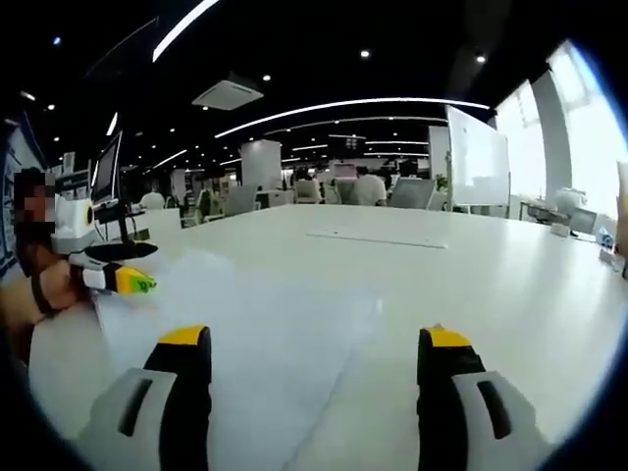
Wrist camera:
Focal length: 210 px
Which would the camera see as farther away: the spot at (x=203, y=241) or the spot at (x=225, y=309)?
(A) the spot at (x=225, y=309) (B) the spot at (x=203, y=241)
(B) the spot at (x=203, y=241)
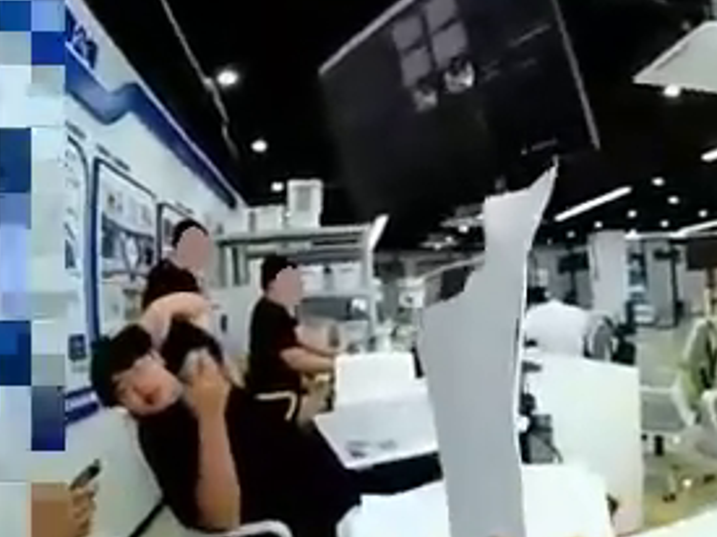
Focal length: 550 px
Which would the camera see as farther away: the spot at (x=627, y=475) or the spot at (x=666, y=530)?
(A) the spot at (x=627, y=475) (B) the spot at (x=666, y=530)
(A) the spot at (x=627, y=475)
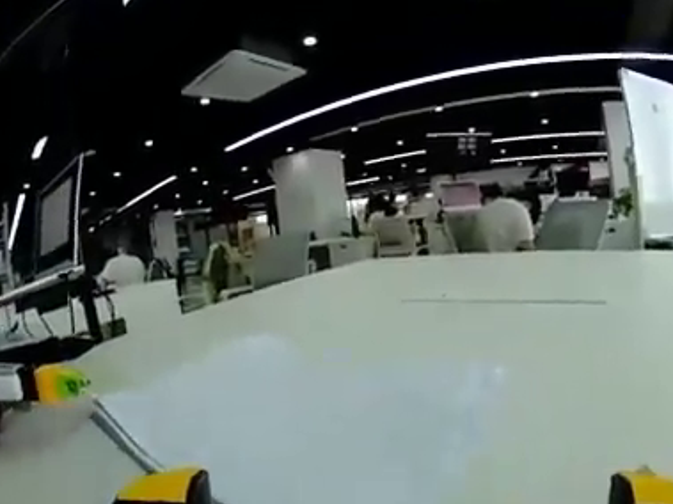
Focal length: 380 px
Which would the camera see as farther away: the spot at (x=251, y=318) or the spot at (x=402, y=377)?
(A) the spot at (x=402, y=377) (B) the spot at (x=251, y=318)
(B) the spot at (x=251, y=318)
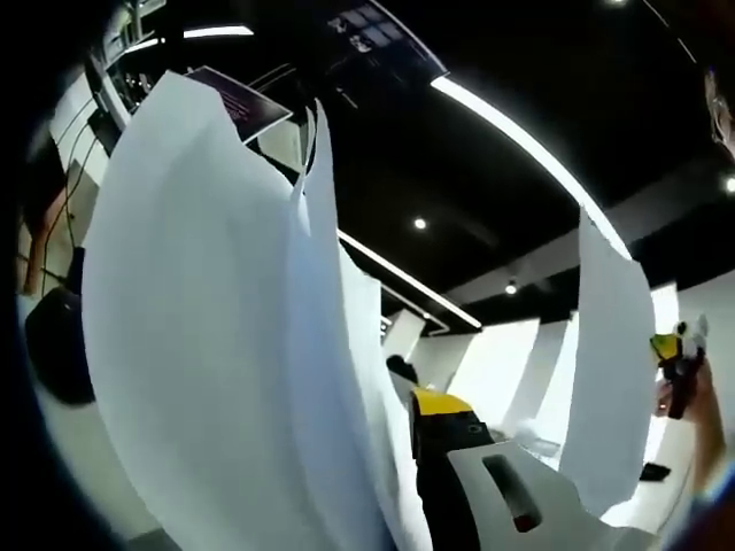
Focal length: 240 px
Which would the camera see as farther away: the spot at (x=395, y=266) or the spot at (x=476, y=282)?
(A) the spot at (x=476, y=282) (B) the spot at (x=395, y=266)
(B) the spot at (x=395, y=266)
